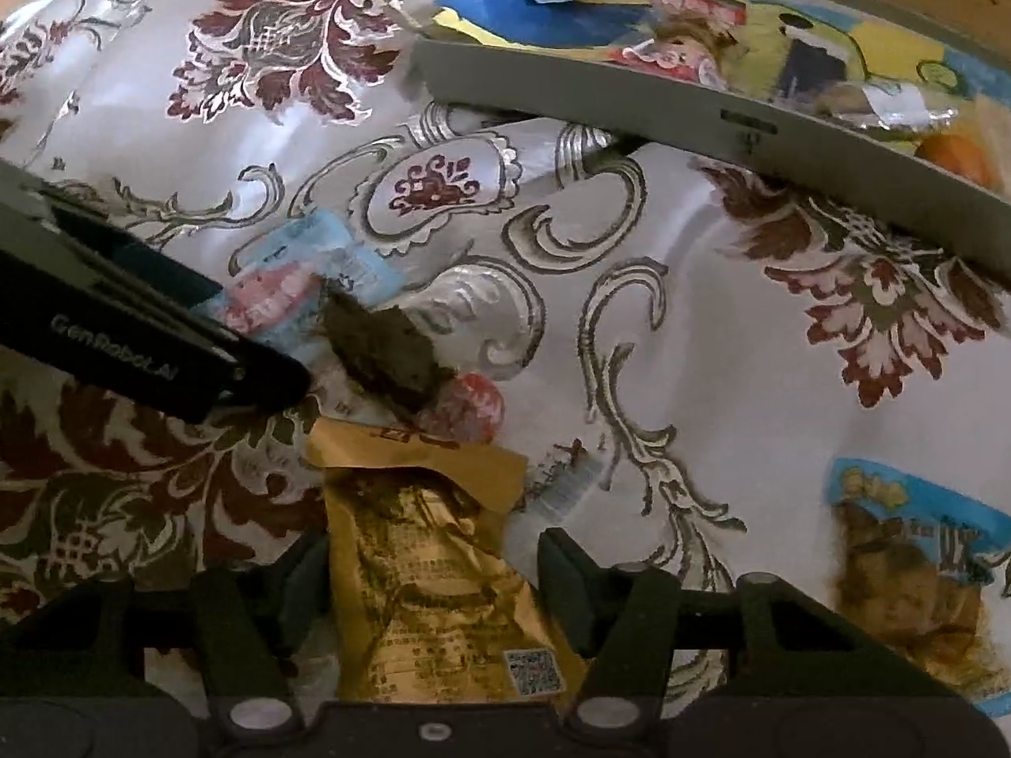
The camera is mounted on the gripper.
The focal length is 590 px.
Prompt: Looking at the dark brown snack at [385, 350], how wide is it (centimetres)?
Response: 2.9 cm

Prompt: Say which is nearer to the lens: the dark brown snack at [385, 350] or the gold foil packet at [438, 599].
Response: The gold foil packet

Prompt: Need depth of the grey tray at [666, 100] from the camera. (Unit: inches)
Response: 8.0 in

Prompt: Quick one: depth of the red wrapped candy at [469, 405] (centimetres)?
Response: 19.1 cm

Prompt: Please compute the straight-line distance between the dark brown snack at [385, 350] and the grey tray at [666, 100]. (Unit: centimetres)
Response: 15.2 cm

